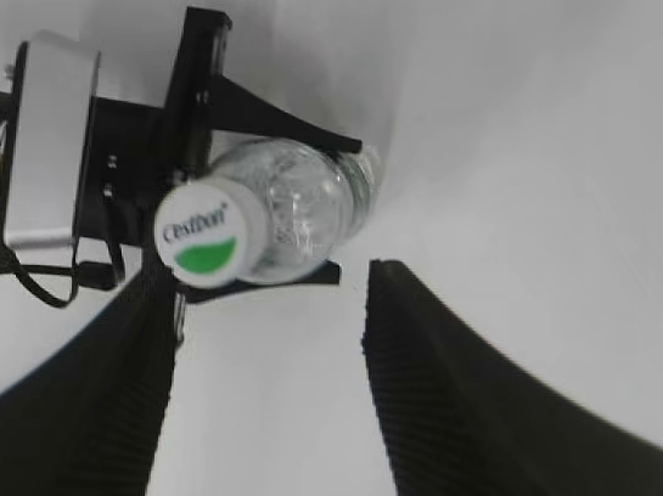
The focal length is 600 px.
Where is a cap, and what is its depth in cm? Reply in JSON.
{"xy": [203, 237], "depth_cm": 17.2}
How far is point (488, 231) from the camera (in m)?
0.320
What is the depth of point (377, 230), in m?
0.339
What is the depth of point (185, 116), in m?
0.267
